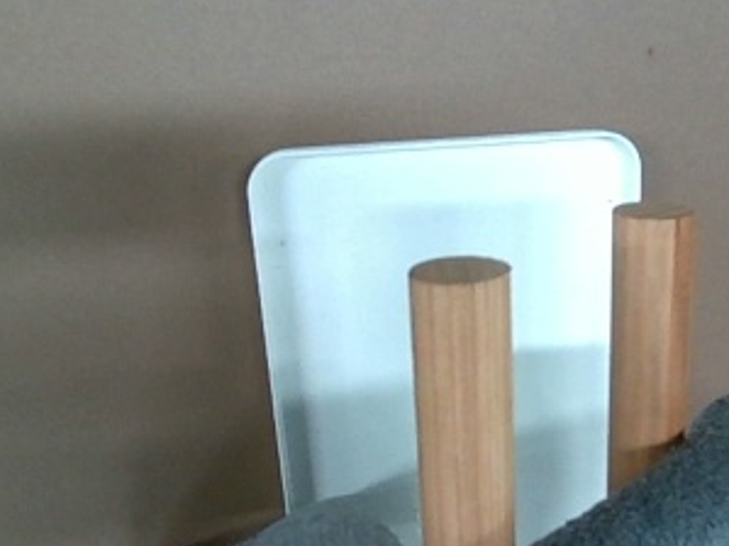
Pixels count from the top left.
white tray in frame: Yes.
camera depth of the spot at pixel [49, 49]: 243 millimeters.
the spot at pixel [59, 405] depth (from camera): 267 millimeters.
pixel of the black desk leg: Not in view.
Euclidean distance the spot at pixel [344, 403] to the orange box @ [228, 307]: Can't see any orange box.
